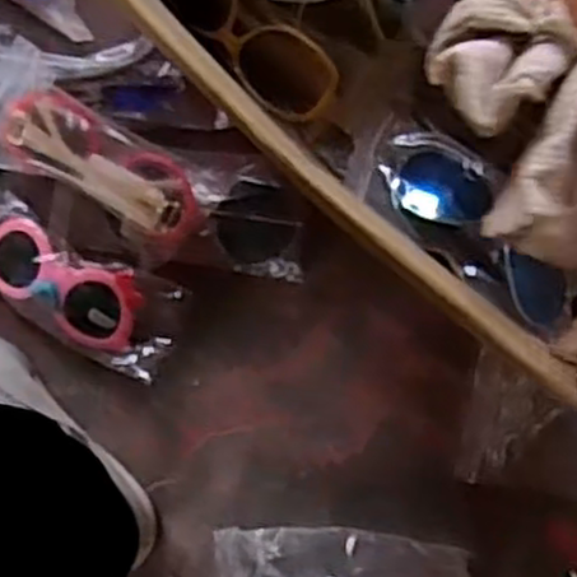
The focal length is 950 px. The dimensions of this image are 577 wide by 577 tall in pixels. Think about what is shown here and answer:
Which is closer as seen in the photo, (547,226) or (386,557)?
(547,226)

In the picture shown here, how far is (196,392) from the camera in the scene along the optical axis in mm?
683

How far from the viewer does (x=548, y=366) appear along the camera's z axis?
419 millimetres

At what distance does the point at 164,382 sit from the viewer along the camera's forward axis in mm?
684

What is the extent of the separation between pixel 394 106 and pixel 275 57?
0.083 meters

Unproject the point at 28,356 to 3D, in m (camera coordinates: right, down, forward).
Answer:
(-0.191, 0.050, 0.691)

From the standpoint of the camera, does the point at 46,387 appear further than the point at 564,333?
Yes

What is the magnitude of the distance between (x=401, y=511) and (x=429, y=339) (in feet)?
0.401

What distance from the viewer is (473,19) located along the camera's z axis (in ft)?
1.387

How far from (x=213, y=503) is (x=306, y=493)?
0.068 metres

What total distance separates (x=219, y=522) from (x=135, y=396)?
109mm

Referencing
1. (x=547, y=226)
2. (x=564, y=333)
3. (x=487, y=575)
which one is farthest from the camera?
(x=487, y=575)

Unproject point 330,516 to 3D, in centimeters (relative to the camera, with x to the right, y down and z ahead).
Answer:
(3.0, 16.2, 67.6)

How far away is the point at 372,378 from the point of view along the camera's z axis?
674mm

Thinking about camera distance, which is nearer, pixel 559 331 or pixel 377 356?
pixel 559 331

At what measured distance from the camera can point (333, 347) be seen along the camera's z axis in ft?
2.216

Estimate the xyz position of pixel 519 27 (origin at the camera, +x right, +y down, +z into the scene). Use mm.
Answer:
(99, -113, 418)

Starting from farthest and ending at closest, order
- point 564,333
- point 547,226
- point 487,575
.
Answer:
point 487,575
point 564,333
point 547,226

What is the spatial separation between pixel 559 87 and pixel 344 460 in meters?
0.350

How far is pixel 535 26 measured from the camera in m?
0.415

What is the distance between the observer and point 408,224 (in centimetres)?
55.8

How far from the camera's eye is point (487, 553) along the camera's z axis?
65.0 cm

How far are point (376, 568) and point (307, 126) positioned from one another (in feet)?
0.992
